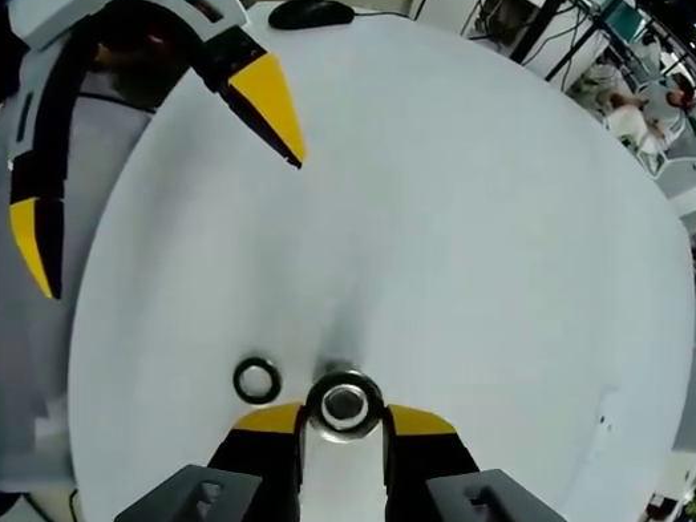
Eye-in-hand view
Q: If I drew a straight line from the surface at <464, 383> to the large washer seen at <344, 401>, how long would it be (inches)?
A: 4.7 inches
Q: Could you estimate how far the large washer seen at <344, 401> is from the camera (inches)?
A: 4.6 inches
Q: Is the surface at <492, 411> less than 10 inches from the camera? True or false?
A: True
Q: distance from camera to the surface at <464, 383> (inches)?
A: 7.4 inches
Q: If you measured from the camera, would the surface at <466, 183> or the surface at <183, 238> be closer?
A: The surface at <183, 238>
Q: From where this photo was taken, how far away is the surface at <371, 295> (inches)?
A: 7.8 inches
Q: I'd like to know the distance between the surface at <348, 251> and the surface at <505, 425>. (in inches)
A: 7.8 inches
